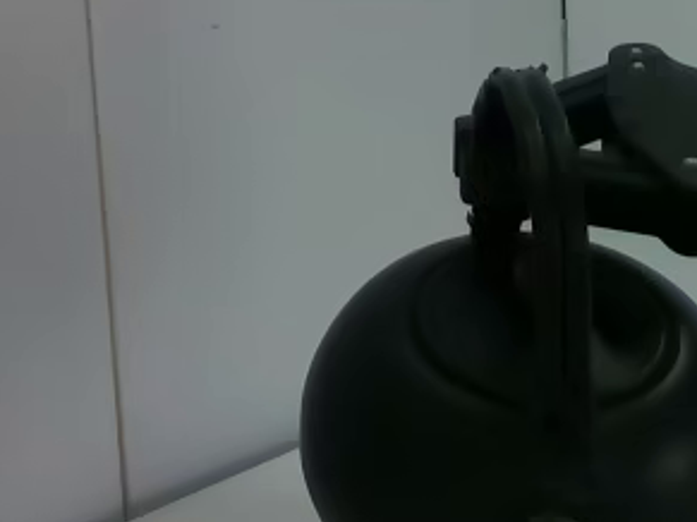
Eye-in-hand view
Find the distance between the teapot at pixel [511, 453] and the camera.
Roughly 34.8 cm.
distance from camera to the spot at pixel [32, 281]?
Roughly 60.7 cm.
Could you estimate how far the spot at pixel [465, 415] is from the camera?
Roughly 35.3 cm.
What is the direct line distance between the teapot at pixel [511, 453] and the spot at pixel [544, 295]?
Roughly 3.9 cm.
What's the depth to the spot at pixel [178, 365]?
Roughly 67.7 cm.
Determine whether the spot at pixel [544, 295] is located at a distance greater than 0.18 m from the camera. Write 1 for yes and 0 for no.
1
